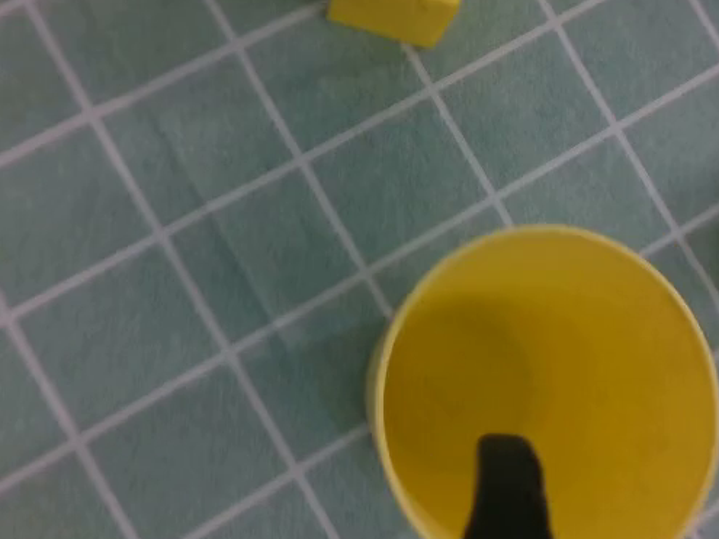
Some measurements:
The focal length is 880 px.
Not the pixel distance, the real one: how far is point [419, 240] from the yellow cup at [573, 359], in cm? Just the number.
6.1
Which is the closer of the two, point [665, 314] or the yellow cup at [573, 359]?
point [665, 314]
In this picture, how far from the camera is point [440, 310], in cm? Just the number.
26.7
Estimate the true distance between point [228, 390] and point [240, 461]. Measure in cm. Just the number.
2.1
